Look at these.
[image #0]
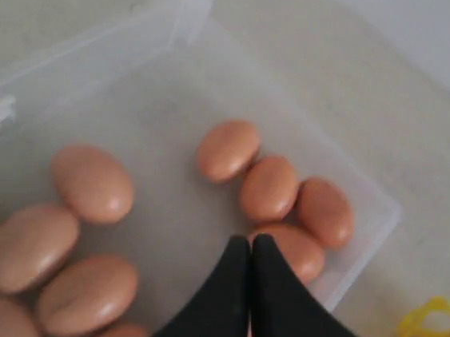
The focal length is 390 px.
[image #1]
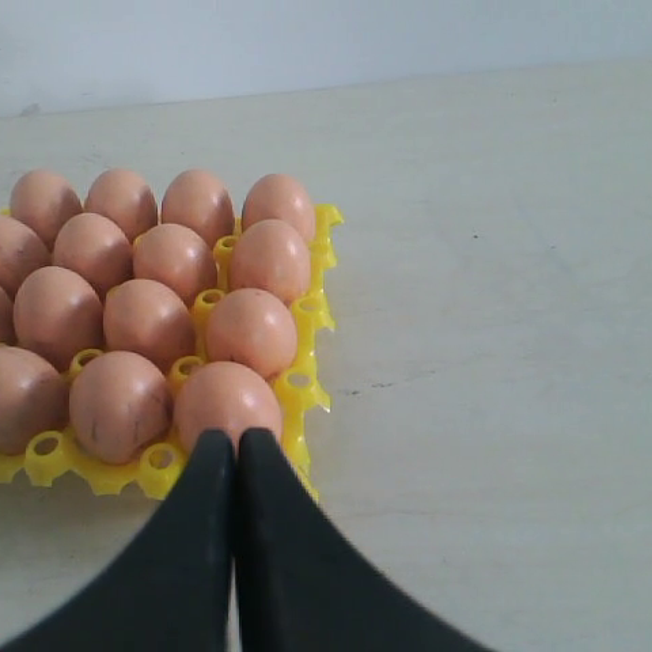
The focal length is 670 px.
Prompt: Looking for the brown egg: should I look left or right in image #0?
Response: left

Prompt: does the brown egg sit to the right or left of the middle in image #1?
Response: left

